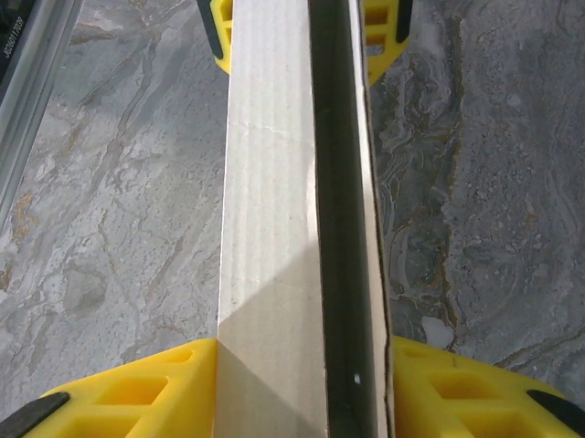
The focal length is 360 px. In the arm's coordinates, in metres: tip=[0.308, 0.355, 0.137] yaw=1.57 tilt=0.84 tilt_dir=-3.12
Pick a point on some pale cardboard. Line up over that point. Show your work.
Pale cardboard: pixel (302, 286)
Going straight down, the gripper lands at: (297, 354)
Gap right in the image ≈ 0.002 m
Gap up in the image ≈ 0.014 m
Image right, in the arm's axes = (cos(yaw), sin(yaw)) = (cos(1.57), sin(1.57)) = (0.001, 1.000)
Image up, in the arm's axes = (-sin(yaw), cos(yaw)) = (-1.000, 0.001)
Move = gap right * image right + gap up * image up = 0.002 * (0.001, 1.000) + 0.014 * (-1.000, 0.001) = (-0.014, 0.002) m
New position = tip + move = (0.308, 0.355) + (-0.014, 0.002) = (0.294, 0.357) m
Distance to move = sqrt((-0.014)^2 + 0.002^2) = 0.014 m
Lined up before the move (within 0.02 m)? 0.014 < 0.02, so yes
